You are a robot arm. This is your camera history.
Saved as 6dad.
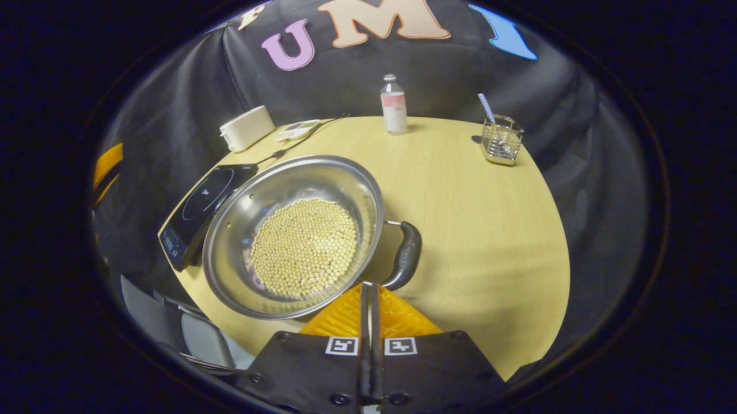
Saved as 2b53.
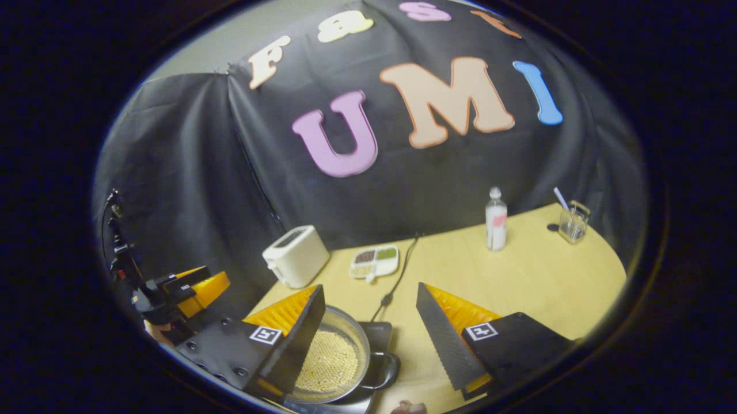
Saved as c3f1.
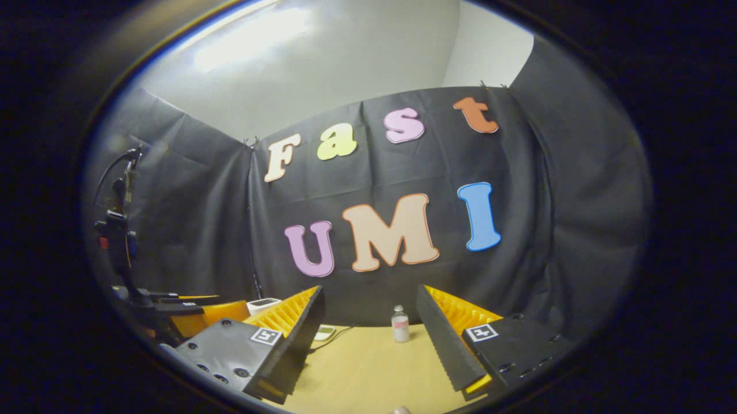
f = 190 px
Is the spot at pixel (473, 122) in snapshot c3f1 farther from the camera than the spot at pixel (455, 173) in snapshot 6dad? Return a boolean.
True

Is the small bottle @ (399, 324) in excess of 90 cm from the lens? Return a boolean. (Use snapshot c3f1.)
False

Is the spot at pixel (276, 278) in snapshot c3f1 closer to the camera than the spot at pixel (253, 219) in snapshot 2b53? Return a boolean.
False

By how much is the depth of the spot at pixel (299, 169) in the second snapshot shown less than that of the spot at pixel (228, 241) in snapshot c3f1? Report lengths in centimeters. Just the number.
14.3

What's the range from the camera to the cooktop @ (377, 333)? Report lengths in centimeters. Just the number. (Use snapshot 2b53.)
26.6

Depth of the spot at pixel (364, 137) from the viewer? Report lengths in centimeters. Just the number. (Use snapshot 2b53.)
52.6

